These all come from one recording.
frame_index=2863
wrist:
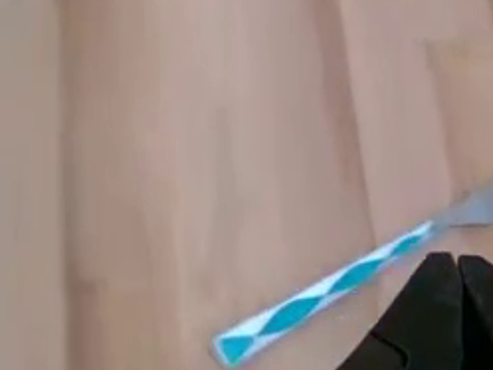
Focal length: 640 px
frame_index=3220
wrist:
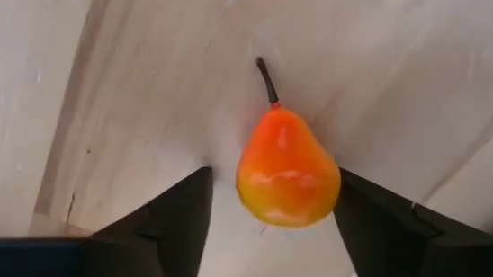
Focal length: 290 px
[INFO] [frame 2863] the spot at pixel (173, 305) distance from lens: 0.294 m.
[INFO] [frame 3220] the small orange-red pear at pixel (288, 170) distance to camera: 0.078 m.
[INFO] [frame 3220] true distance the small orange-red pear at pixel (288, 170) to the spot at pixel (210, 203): 0.037 m.
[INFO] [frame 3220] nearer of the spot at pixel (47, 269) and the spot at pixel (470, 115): The spot at pixel (47, 269).
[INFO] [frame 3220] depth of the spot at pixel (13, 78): 0.090 m.
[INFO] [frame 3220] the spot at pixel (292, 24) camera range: 0.084 m.
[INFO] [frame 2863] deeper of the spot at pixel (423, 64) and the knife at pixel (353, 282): The spot at pixel (423, 64).
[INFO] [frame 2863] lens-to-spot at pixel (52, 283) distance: 0.295 m.
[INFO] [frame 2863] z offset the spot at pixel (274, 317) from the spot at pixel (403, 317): 0.206 m.
